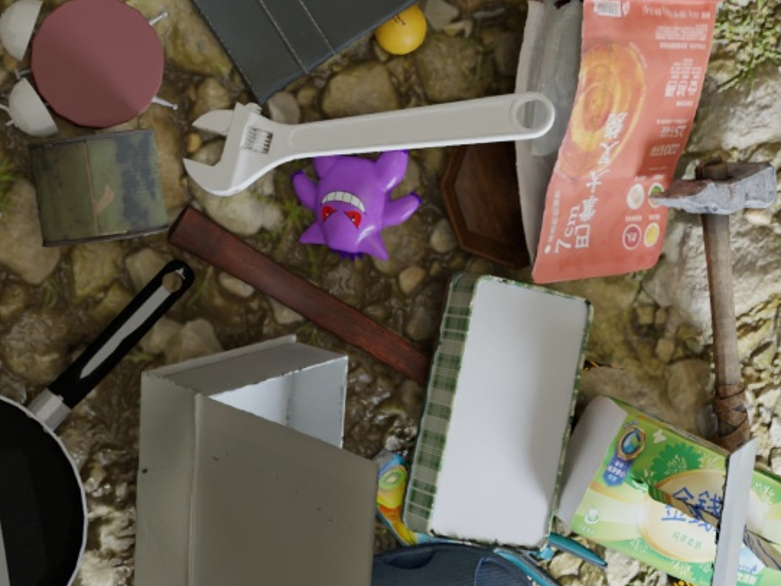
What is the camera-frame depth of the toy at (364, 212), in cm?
100.1
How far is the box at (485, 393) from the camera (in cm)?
101.8
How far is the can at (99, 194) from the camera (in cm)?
93.4
